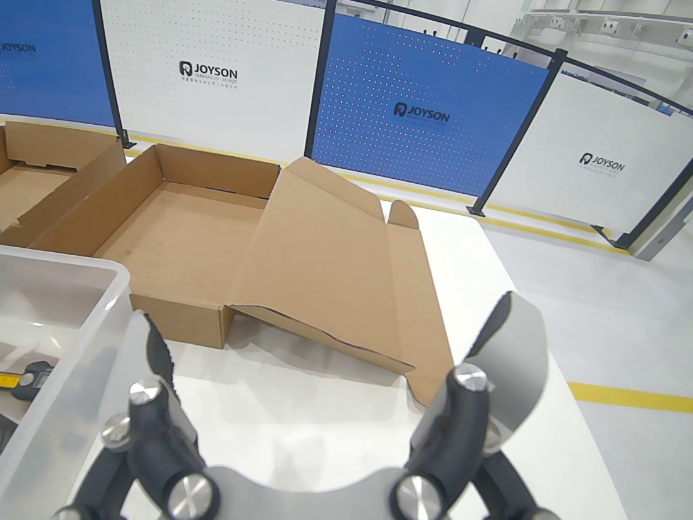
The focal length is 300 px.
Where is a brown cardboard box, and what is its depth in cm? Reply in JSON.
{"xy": [313, 260], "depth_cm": 35.7}
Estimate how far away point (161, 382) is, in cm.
8.4
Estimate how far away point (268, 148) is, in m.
2.38
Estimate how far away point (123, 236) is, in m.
0.41
